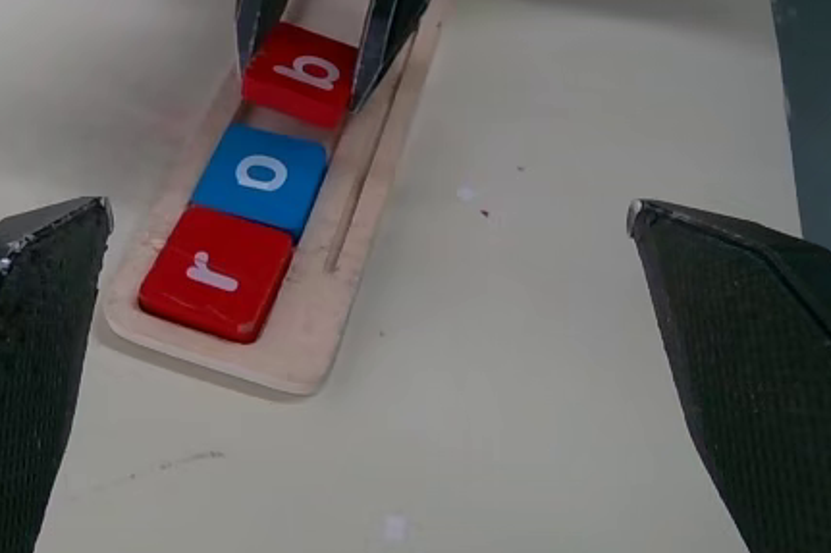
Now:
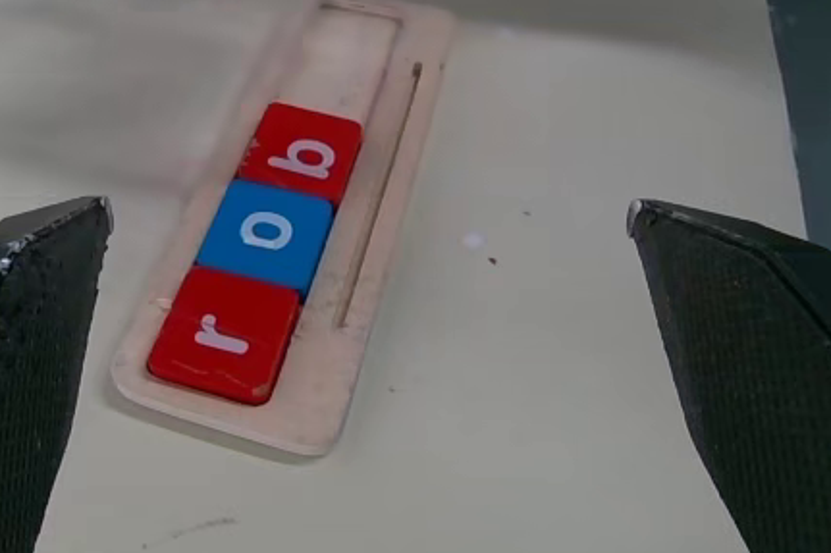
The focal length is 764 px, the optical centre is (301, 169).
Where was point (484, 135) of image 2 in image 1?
[480, 92]
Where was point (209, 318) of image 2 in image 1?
[201, 255]
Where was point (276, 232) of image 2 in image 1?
[271, 174]
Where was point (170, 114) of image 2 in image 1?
[168, 63]
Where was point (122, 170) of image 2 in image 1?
[118, 116]
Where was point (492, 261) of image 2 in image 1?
[485, 213]
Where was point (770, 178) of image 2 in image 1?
[762, 141]
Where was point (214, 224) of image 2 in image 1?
[210, 165]
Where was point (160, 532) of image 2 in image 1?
[149, 462]
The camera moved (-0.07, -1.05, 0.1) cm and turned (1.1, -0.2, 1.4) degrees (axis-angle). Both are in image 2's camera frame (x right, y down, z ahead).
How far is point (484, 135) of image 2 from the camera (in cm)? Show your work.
Match in image 1: (480, 92)
Lens distortion: small
Without the rotation = (480, 92) rotated by (-1.1, 0.2, -1.4) degrees = (481, 102)
Parallax in y = 102 − 135 = -33 px
Pixels from centre = 102 − 169 = -67 px
Depth = (focal length × move down − pixels from centre × move ahead) ÷ parallax = (764 × (-1.05) − (-67) × 0.1) ÷ (-33) = (-802.2 − (-6.7)) ÷ (-33) = -795.5 ÷ (-33) = 24.1 cm
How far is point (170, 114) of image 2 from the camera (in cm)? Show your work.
Match in image 1: (168, 63)
Lens distortion: small
Without the rotation = (168, 63) rotated by (-1.1, 0.2, -1.4) degrees = (169, 81)
Parallax in y = 81 − 114 = -33 px
Pixels from centre = 81 − 169 = -88 px
Depth = (focal length × move down − pixels from centre × move ahead) ÷ parallax = (764 × (-1.05) − (-88) × 0.1) ÷ (-33) = (-802.2 − (-8.8)) ÷ (-33) = -793.4 ÷ (-33) = 24.0 cm
